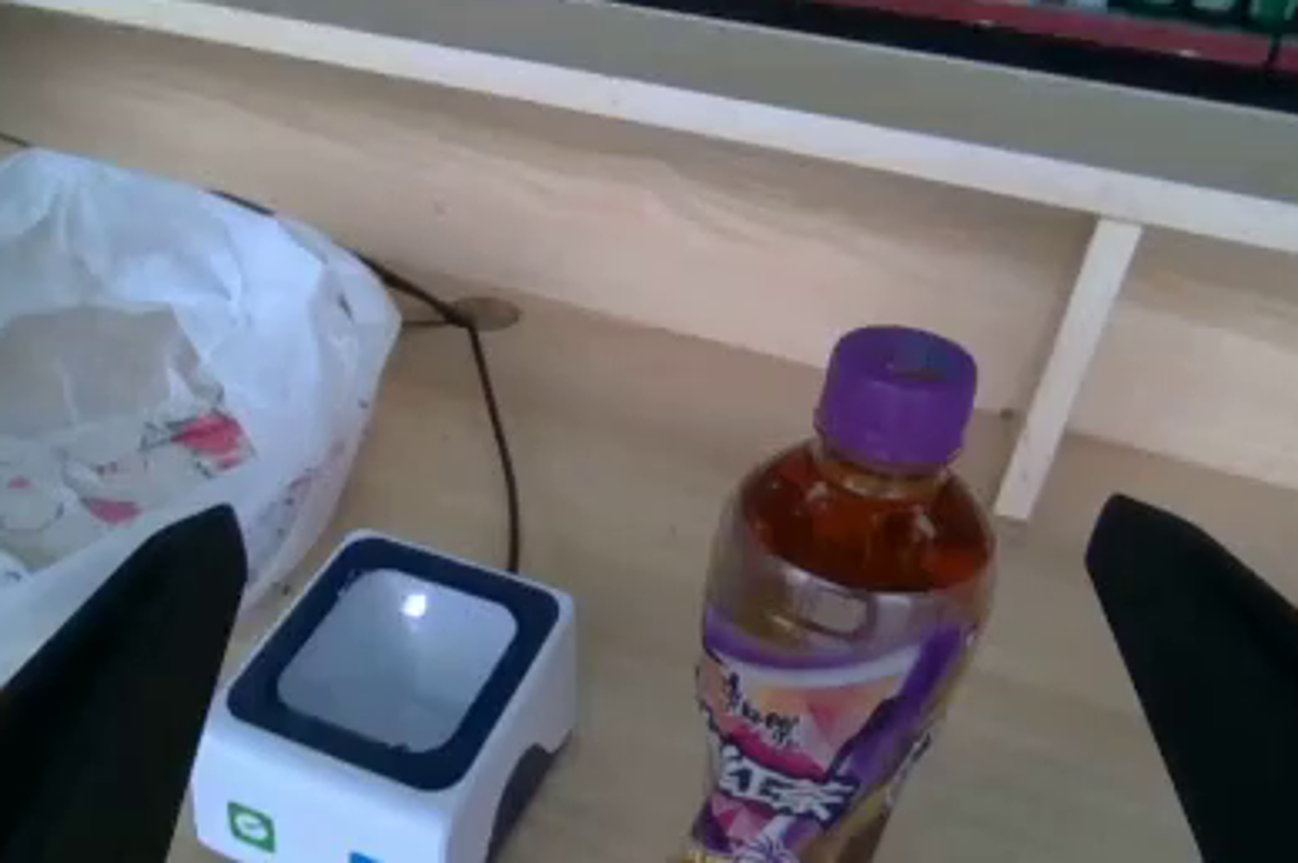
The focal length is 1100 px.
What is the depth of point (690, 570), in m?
0.503
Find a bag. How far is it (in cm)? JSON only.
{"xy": [75, 359], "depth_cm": 60.4}
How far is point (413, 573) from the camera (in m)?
0.381
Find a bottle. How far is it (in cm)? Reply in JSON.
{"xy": [848, 593], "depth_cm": 22.1}
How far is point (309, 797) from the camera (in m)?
0.324
